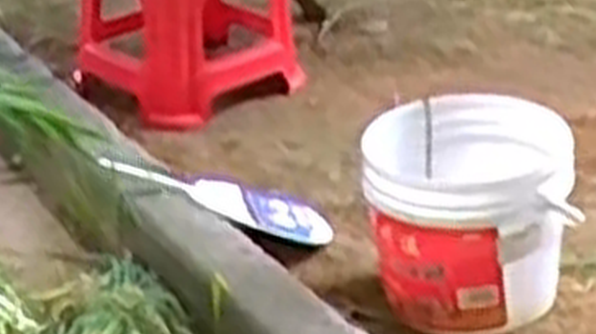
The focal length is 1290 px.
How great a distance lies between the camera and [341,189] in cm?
174.5

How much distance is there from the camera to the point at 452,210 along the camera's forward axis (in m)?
1.386

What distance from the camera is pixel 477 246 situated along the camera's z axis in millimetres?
1395

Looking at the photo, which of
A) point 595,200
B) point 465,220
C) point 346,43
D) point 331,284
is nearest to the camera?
point 465,220

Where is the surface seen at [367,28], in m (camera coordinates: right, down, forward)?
(0.125, -0.250, 2.345)

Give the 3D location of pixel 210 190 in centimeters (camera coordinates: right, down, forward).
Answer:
(-11.1, 3.0, 163.7)

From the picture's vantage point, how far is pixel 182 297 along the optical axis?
1.555 metres

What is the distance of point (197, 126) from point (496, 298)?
2.455 feet

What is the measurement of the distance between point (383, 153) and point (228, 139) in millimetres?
605

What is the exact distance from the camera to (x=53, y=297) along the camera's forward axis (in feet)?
4.984

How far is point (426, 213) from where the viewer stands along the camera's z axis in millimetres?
1372

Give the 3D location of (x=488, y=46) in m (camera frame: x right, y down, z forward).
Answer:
(0.336, -0.212, 2.311)

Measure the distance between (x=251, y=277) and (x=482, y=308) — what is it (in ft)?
0.841

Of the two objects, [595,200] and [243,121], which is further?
[243,121]

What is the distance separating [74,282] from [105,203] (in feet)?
0.339

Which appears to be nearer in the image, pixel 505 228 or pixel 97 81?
pixel 505 228

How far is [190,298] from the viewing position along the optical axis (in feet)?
5.064

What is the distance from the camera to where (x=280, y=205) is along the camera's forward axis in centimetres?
172.0

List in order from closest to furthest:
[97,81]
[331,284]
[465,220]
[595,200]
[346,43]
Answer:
[465,220] < [331,284] < [595,200] < [97,81] < [346,43]

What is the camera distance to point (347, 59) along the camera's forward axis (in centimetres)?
226.5

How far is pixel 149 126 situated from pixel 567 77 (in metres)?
0.723

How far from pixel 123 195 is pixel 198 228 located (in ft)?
0.320

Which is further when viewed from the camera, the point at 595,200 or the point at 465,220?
the point at 595,200
